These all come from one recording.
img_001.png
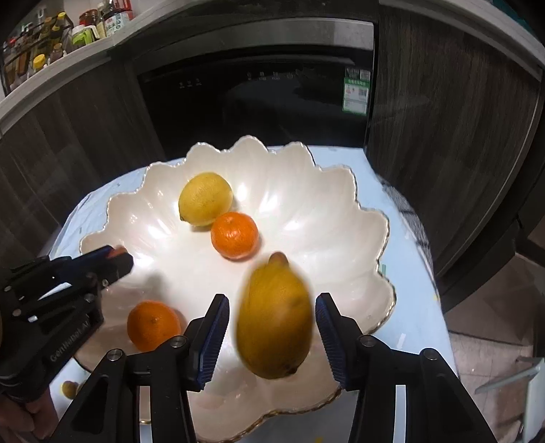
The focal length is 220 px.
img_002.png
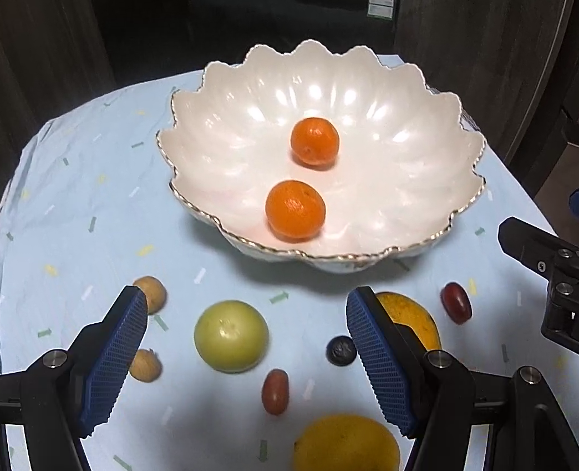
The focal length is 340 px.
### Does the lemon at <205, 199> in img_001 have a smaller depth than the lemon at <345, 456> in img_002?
No.

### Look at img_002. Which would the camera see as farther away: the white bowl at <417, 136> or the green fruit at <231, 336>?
The white bowl.

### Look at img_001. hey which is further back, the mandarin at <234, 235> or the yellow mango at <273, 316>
The mandarin.

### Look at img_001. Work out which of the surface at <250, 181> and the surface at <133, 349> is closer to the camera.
The surface at <133, 349>.

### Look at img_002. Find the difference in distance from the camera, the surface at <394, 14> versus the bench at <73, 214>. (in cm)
17.4cm.

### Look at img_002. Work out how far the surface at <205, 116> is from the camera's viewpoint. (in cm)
30.7cm.

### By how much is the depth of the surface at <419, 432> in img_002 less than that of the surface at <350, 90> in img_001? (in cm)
24.7cm.

